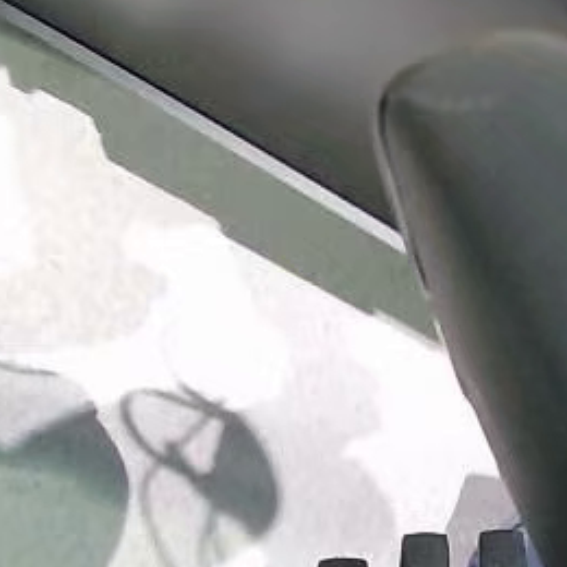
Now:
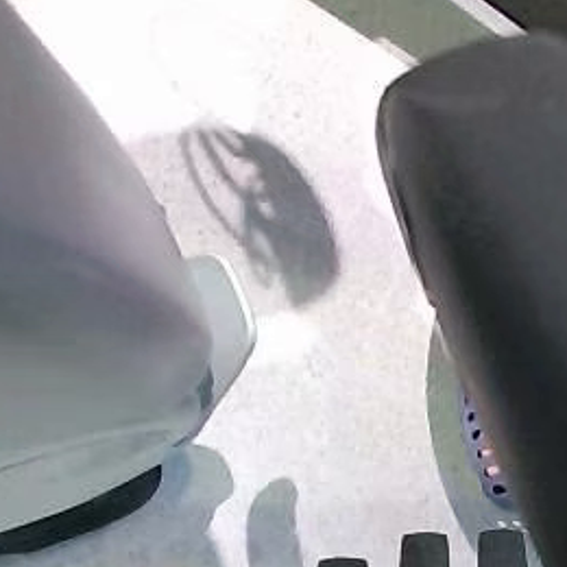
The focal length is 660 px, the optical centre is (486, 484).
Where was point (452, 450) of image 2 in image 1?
out of view
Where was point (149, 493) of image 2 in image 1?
out of view
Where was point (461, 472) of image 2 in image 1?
out of view
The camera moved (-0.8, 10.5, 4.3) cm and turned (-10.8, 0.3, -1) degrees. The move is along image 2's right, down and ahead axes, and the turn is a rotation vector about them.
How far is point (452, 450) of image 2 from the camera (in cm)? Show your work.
In image 1: out of view, so can't triangulate
Estimated depth ≈ 52.1 cm
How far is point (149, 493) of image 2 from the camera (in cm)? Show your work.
In image 1: out of view, so can't triangulate
Estimated depth ≈ 43.8 cm
